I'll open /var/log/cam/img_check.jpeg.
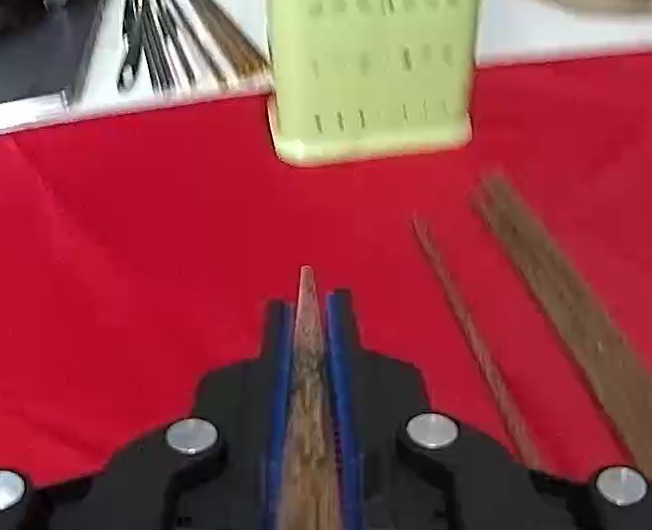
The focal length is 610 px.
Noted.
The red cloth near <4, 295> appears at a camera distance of 32 centimeters.
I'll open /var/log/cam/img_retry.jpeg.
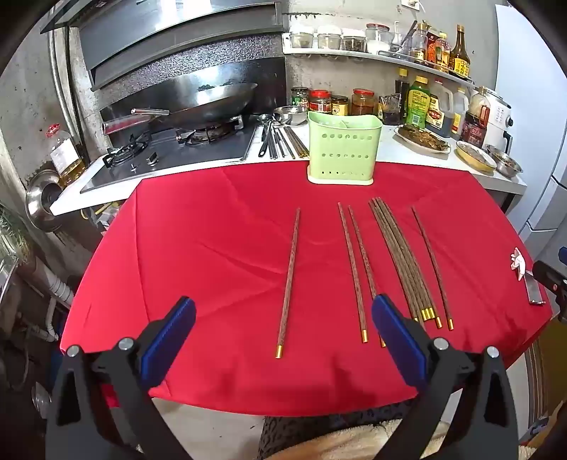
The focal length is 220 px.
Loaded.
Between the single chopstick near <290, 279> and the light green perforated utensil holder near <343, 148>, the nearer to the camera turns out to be the single chopstick.
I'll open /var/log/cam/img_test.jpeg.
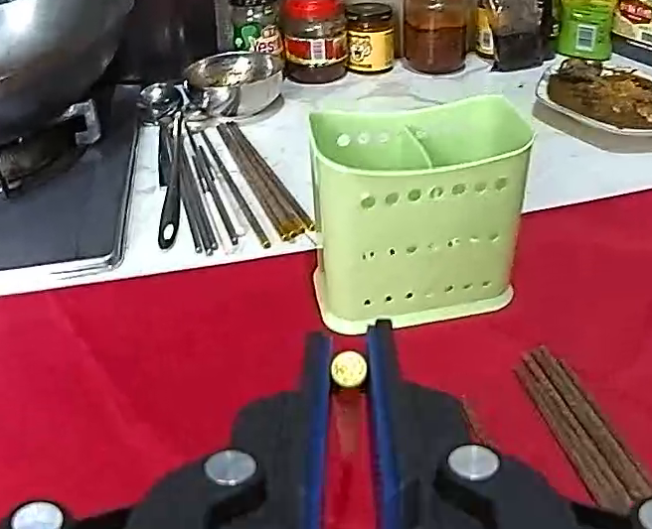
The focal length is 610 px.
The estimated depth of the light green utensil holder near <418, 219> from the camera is 38 centimeters.
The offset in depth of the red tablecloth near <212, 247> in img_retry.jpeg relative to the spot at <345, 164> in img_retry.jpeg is -6 centimeters.
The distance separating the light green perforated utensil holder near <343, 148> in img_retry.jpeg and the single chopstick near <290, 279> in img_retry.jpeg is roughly 26 centimeters.
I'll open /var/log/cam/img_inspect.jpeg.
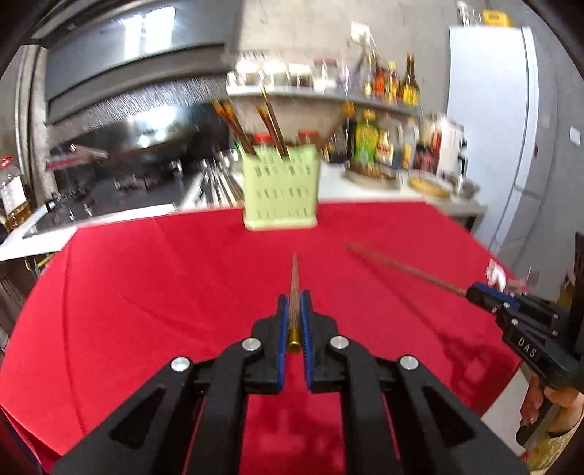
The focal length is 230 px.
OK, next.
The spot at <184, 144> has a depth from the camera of 55 centimeters.
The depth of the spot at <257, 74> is 59 centimeters.
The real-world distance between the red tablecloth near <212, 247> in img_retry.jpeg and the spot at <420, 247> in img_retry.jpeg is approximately 34 centimeters.
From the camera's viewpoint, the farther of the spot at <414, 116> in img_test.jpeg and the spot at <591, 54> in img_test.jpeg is the spot at <591, 54> in img_test.jpeg.
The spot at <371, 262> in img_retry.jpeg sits 30 centimeters from the camera.
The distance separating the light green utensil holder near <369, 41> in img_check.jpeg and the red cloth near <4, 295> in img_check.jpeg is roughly 27 centimeters.
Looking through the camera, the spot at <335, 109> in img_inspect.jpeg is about 79 centimeters away.
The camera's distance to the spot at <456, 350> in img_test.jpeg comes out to 41 centimeters.
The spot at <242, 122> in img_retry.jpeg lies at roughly 65 centimeters from the camera.
